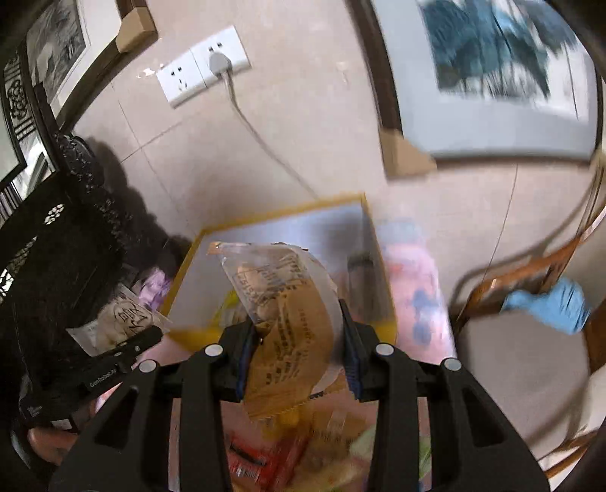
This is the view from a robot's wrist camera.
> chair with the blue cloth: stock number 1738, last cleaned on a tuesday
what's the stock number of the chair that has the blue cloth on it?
it's 1738
> For this image, is point column 408, row 321 less than 50 cm away from the camera?
yes
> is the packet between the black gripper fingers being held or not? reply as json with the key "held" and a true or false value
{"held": true}
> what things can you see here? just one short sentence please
there's a packet in a black gripper, a box with a yellow rim, some other packets, a chair with a blue cloth on it, framed pictures and wall sockets with a plug.
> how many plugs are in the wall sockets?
there is one plug in the wall sockets.
> in the picture how much farther away point column 411, row 234 is than point column 439, row 153
Reply in plain English.
About 11.4 cm further away.
